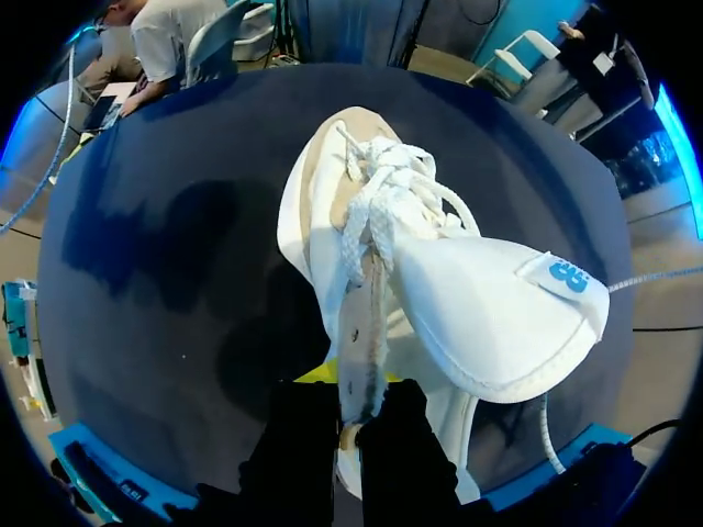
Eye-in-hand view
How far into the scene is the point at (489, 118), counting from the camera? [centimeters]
24.5cm
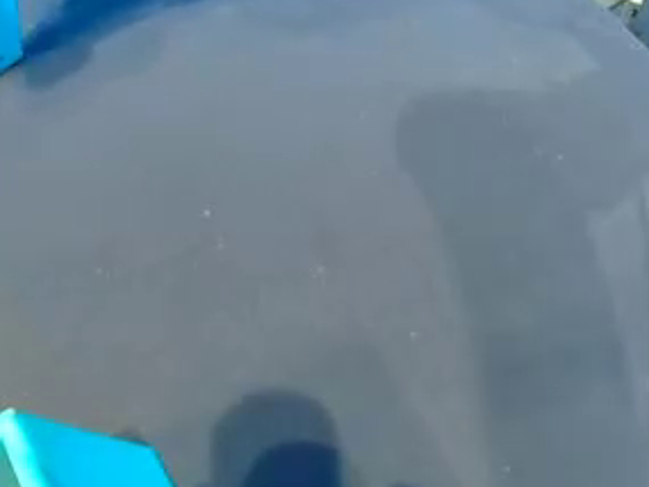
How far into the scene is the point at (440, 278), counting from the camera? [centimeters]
30.4cm
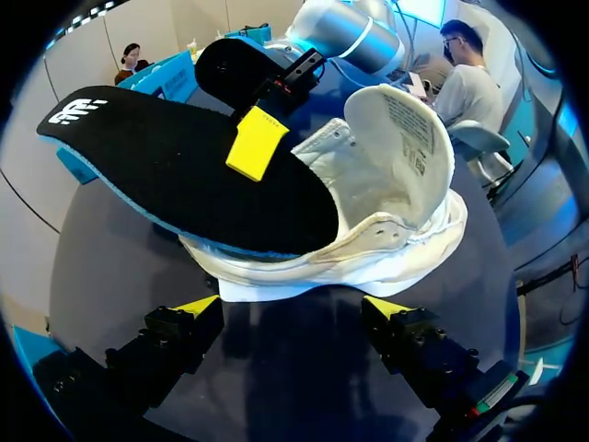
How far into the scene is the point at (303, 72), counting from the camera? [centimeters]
11.9cm
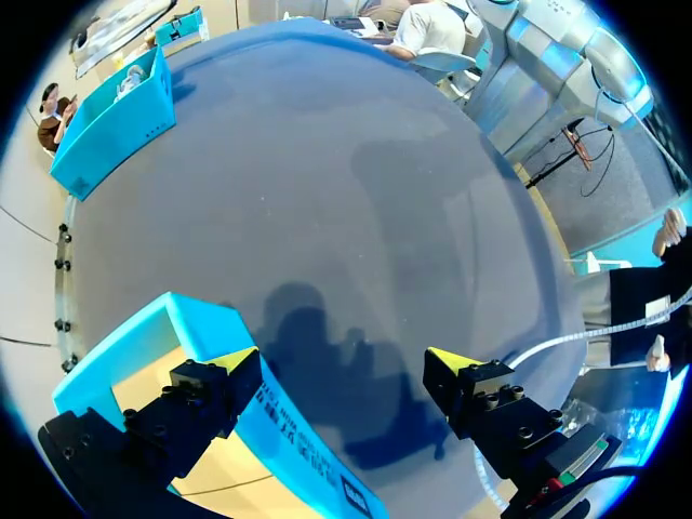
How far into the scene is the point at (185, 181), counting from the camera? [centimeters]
28.4cm
